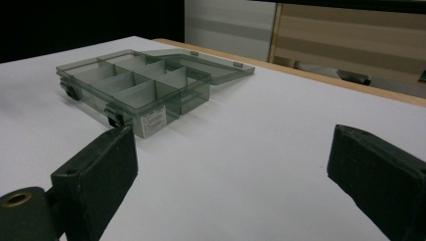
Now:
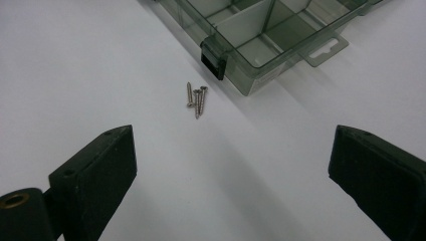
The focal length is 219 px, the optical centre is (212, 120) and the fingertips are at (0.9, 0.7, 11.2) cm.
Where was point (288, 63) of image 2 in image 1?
[170, 113]
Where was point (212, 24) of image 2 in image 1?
[110, 95]
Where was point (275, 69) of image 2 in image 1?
[159, 115]
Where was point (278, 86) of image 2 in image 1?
[168, 130]
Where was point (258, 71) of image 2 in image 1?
[140, 111]
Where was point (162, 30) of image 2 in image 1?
[82, 115]
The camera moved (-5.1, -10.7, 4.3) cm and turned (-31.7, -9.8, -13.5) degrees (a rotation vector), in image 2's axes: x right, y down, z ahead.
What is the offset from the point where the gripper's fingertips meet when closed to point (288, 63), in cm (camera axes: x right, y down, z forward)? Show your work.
Match in image 1: (170, 113)
Lens distortion: small
Without the rotation = (170, 113) rotated by (31.7, 9.8, 13.5) degrees = (224, -30)
Parallax in y = -30 − 63 = -93 px
Pixels from centre = -30 − 120 = -150 px
Depth = (focal length × move down − pixels from centre × move ahead) ÷ parallax = (219 × (-10.7) − (-150) × 4.3) ÷ (-93) = (-2343.3 − (-645)) ÷ (-93) = -1698.3 ÷ (-93) = 18.3 cm
Right of the camera = (x − centre x) × depth ÷ focal length = (288 − 212) × 18.3 ÷ 219 = 6.4 cm
Down from the camera = (y − centre y) × depth ÷ focal length = (63 − 120) × 18.3 ÷ 219 = -4.8 cm
Offset = (right, down, depth) − fingertips = (6.4, -4.8, 18.3) − (0.9, 0.7, 11.2) = (5.5, -5.5, 7.1) cm
If I closed now, would that point be between the fingertips? no
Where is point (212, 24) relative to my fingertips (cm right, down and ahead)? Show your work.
Match in image 1: (110, 95)
Lens distortion: small
Without the rotation = (110, 95) rotated by (31.7, 9.8, 13.5) degrees = (158, -71)
Parallax in y = -71 − 24 = -95 px
Pixels from centre = -71 − 120 = -191 px
Depth = (focal length × move down − pixels from centre × move ahead) ÷ parallax = (219 × (-10.7) − (-191) × 4.3) ÷ (-95) = (-2343.3 − (-821.3)) ÷ (-95) = -1522 ÷ (-95) = 16.0 cm
Right of the camera = (x − centre x) × depth ÷ focal length = (212 − 212) × 16.0 ÷ 219 = 0.0 cm
Down from the camera = (y − centre y) × depth ÷ focal length = (24 − 120) × 16.0 ÷ 219 = -7.0 cm
Offset = (right, down, depth) − fingertips = (0.0, -7.0, 16.0) − (0.9, 0.7, 11.2) = (-0.9, -7.7, 4.8) cm
If I closed now, would that point be between the fingertips? no
